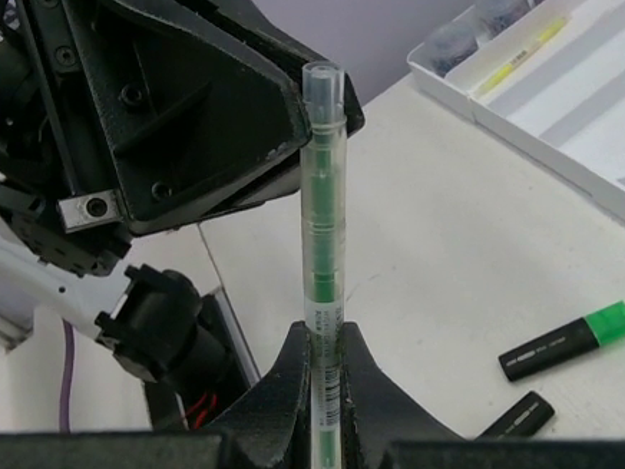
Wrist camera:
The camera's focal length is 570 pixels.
Q: Tell which is farther away: the surface at (274, 124) or the surface at (460, 187).
A: Between the surface at (274, 124) and the surface at (460, 187), the greater distance from the camera belongs to the surface at (460, 187).
Q: Is the surface at (400, 147) in excess of 11 in from the lens? Return a boolean.
A: True
Q: Give the depth of the surface at (489, 327) relative to the camera.
A: The range from the camera to the surface at (489, 327) is 18.6 in.
Q: How far is the surface at (98, 114) from me, looking through this camera?
A: The z-distance from the camera to the surface at (98, 114) is 6.3 in.
Q: how much further back is the surface at (139, 270) compared to the surface at (58, 119)
A: The front-to-back separation from the surface at (58, 119) back to the surface at (139, 270) is 12.2 in.
Q: I'd like to know the distance between the surface at (58, 119) and the surface at (139, 270).
A: Taking depth into account, the surface at (58, 119) and the surface at (139, 270) are 12.8 in apart.
